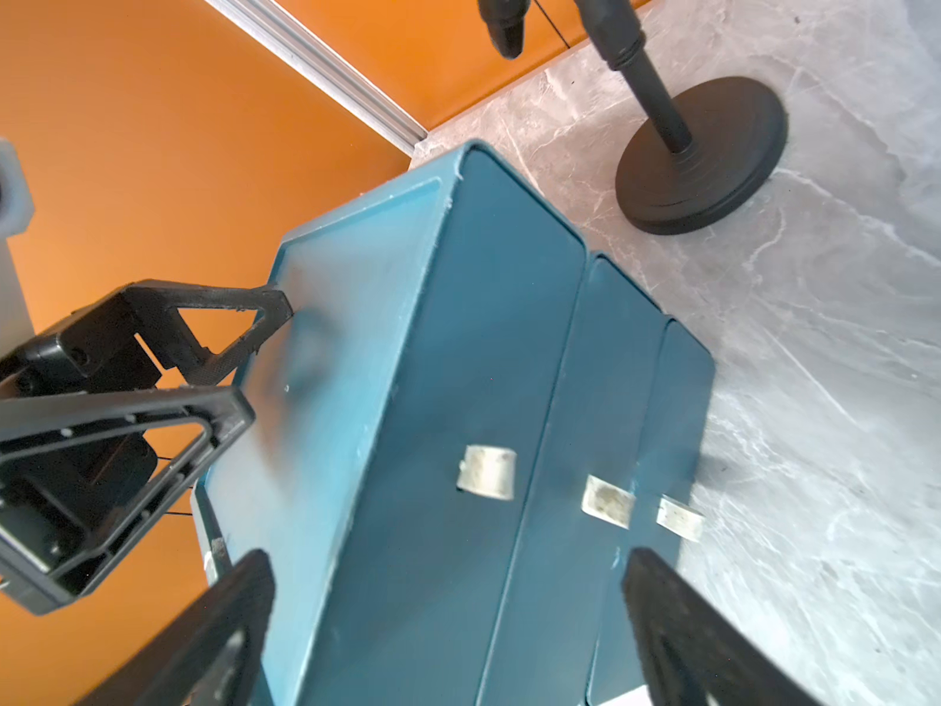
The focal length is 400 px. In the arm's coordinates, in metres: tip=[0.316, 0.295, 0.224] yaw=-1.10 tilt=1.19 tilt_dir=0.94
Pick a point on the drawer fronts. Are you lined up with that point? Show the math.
Drawer fronts: pixel (478, 366)
Going straight down, the gripper lands at: (740, 581)
Gap right in the image ≈ -0.003 m
Gap up in the image ≈ 0.056 m
Image right, in the arm's axes = (cos(yaw), sin(yaw)) = (cos(-1.10), sin(-1.10)) = (0.454, -0.891)
Image up, in the arm's axes = (-sin(yaw), cos(yaw)) = (0.891, 0.454)
Move = gap right * image right + gap up * image up = -0.003 * (0.454, -0.891) + 0.056 * (0.891, 0.454) = (0.049, 0.028) m
Target = tip + move = (0.316, 0.295) + (0.049, 0.028) = (0.365, 0.323) m
Distance to move = sqrt(0.049^2 + 0.028^2) = 0.056 m
Lined up (within 0.02 m)? 0.056 >= 0.02, so no
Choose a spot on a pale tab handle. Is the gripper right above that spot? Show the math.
Pale tab handle: pixel (484, 470)
Going straight down, the gripper lands at: (740, 581)
Gap right in the image ≈ -0.008 m
Gap up in the image ≈ 0.026 m
Image right, in the arm's axes = (cos(yaw), sin(yaw)) = (cos(-1.10), sin(-1.10)) = (0.454, -0.891)
Image up, in the arm's axes = (-sin(yaw), cos(yaw)) = (0.891, 0.454)
Move = gap right * image right + gap up * image up = -0.008 * (0.454, -0.891) + 0.026 * (0.891, 0.454) = (0.020, 0.019) m
Target = tip + move = (0.316, 0.295) + (0.020, 0.019) = (0.336, 0.314) m
Distance to move = sqrt(0.020^2 + 0.019^2) = 0.028 m
Lined up (within 0.02 m)? 0.028 >= 0.02, so no
